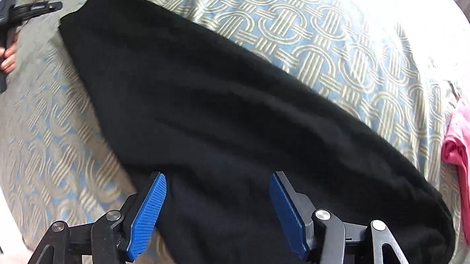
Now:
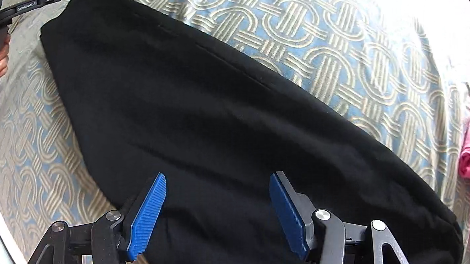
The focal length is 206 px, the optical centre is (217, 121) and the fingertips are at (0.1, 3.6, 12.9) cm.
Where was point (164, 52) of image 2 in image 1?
[176, 44]
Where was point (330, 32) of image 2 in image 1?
[316, 33]
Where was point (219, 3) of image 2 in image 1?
[223, 8]
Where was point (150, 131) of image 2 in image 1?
[163, 104]
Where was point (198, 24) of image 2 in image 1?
[204, 24]
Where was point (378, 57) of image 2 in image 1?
[358, 54]
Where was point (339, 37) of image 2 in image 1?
[323, 38]
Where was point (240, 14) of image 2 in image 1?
[240, 17]
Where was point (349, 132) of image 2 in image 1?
[333, 112]
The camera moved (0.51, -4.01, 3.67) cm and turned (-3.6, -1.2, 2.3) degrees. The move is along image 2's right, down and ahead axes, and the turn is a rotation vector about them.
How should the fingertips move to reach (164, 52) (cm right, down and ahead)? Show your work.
Same point in image 1: (176, 44)
Lens distortion: too large to triangulate
Estimated depth ≈ 21.3 cm
Right of the camera ≈ -5.9 cm
Down from the camera ≈ -7.7 cm
From the fingertips = (right, down, depth) - fingertips = (-5.9, -7.7, 21.3) - (0.1, 3.6, 12.9) = (-6.0, -11.3, 8.4) cm
Between the fingers? no
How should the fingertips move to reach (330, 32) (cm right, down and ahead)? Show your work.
Same point in image 1: (316, 33)
Lens distortion: too large to triangulate
Estimated depth ≈ 20.2 cm
Right of the camera ≈ 13.6 cm
Down from the camera ≈ -10.7 cm
From the fingertips = (right, down, depth) - fingertips = (13.6, -10.7, 20.2) - (0.1, 3.6, 12.9) = (13.5, -14.3, 7.3) cm
Between the fingers? no
